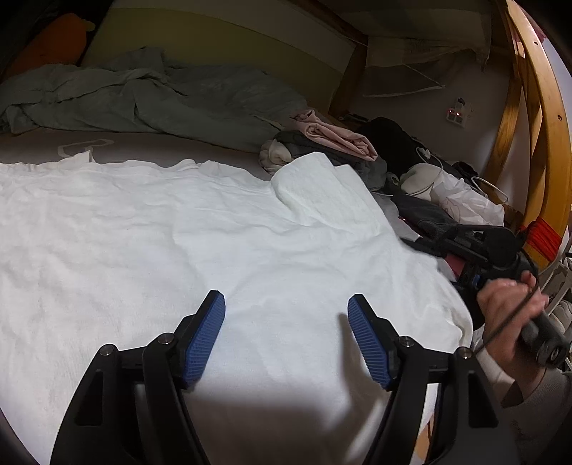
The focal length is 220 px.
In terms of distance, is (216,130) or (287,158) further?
(216,130)

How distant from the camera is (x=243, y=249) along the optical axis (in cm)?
15.2

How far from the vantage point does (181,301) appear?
0.319ft

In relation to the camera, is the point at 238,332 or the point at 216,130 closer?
the point at 238,332

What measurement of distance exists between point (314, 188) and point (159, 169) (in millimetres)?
182

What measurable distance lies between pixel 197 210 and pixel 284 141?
29.0 centimetres

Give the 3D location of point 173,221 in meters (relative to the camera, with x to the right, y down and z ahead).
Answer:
(-0.083, -0.013, 0.149)

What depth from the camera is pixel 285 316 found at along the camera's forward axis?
0.380 feet

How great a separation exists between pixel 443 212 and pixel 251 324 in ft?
1.601

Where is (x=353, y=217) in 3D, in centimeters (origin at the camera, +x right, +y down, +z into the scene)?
(7.5, -2.3, 23.0)

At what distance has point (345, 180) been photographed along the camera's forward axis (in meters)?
0.246

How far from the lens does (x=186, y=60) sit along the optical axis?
2.194ft

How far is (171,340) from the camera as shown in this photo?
68 mm

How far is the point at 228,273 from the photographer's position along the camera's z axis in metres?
0.128

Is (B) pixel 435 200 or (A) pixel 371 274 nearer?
(A) pixel 371 274

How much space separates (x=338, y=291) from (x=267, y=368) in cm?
8.0

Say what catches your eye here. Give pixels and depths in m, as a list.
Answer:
- shirt (200,229): 0.154 m
- bed (150,142): 0.337 m
- pink garment (336,137): 0.338 m
- rumpled grey blanket (136,96): 0.365 m

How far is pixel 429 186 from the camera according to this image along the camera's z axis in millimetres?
466
